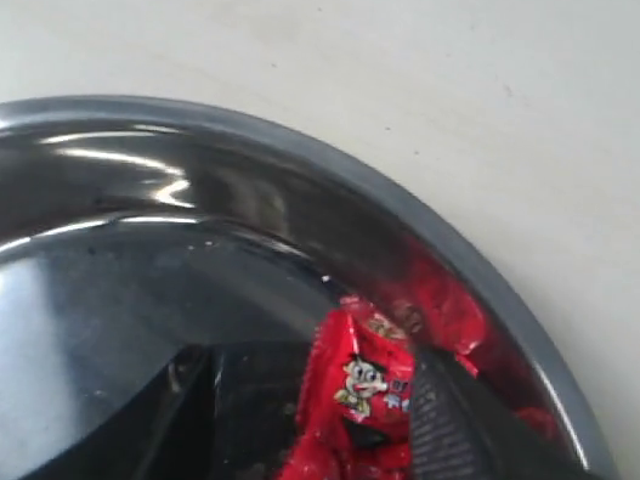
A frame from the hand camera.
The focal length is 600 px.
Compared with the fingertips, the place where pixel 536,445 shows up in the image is lower.
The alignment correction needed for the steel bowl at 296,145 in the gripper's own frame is 0.2 in left and 1.6 in up.
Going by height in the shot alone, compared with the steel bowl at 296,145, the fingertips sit lower.
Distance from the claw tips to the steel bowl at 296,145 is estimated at 2.2 in.
